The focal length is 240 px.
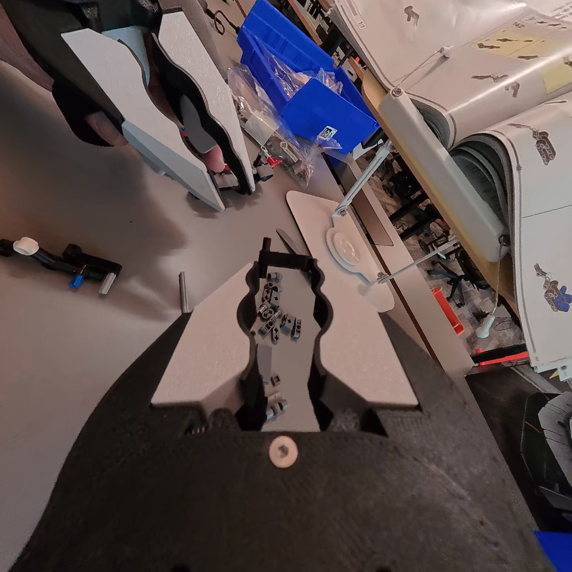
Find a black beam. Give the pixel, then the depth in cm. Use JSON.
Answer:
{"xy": [287, 256], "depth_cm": 13.6}

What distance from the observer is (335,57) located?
2.050 m

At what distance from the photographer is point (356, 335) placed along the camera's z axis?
0.083 m

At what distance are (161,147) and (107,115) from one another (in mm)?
27

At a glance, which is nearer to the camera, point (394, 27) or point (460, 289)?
point (394, 27)

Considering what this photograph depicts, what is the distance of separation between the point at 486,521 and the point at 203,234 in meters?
0.255

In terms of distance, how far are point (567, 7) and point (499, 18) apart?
83mm

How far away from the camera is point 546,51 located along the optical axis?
0.243 meters

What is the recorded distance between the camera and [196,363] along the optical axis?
0.238ft

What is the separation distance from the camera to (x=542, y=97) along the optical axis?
240 mm

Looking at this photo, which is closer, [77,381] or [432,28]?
[77,381]

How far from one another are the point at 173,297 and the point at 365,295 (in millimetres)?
279

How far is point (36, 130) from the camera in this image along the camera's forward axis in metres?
0.195

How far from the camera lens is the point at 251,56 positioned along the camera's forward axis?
45.7 cm

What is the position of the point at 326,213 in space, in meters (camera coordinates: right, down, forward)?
(0.071, -0.127, 0.421)

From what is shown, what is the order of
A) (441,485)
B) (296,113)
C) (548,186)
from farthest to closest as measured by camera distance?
(296,113) → (548,186) → (441,485)

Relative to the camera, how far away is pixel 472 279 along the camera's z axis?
271.6 centimetres

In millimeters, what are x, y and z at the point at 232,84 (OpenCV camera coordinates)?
(-90, -340, 405)
